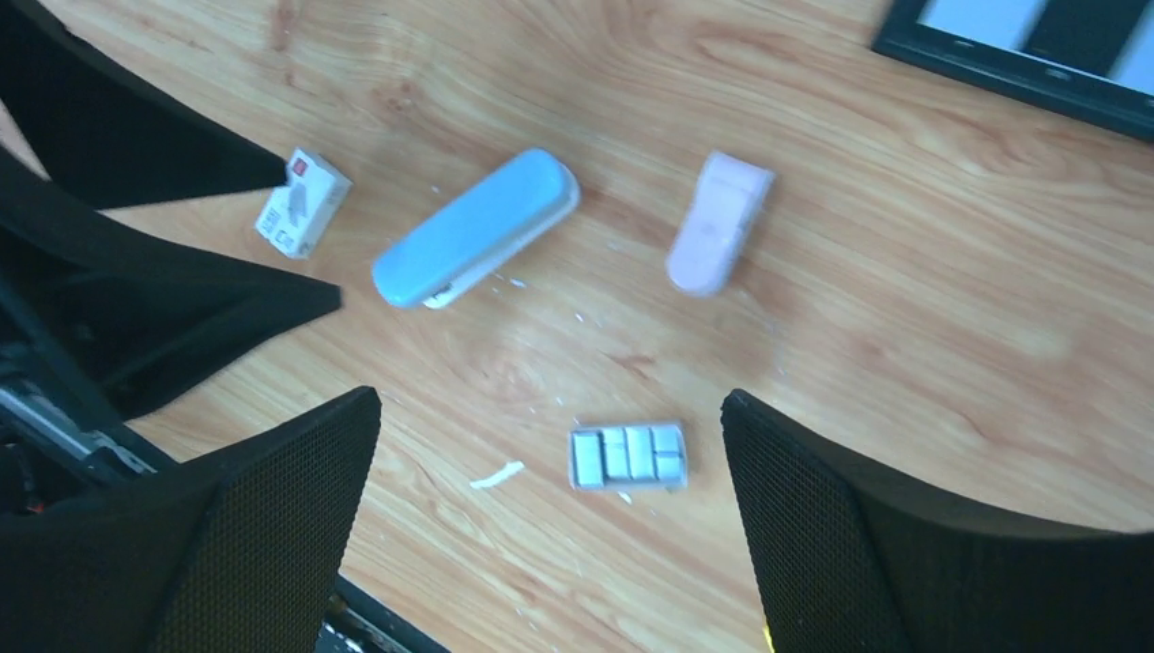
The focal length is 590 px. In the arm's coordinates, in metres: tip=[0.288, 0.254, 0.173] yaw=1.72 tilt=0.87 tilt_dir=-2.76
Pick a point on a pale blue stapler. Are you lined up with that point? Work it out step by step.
Pale blue stapler: pixel (478, 229)
Going straight down, the gripper lands at: (641, 354)
Error right in the picture ≈ -0.068 m
Error up in the picture ≈ 0.059 m
Picture right, in the arm's axes = (cos(yaw), sin(yaw)) = (cos(1.72), sin(1.72)) = (-0.149, 0.989)
Picture up, in the arm's axes = (-sin(yaw), cos(yaw)) = (-0.989, -0.149)
Move = error right * picture right + error up * picture up = -0.068 * (-0.149, 0.989) + 0.059 * (-0.989, -0.149) = (-0.048, -0.076) m
New position = tip + move = (0.288, 0.254) + (-0.048, -0.076) = (0.240, 0.178) m
Distance to move = sqrt((-0.048)^2 + (-0.076)^2) = 0.090 m
Lined up (within 0.02 m)? 0.090 >= 0.02, so no
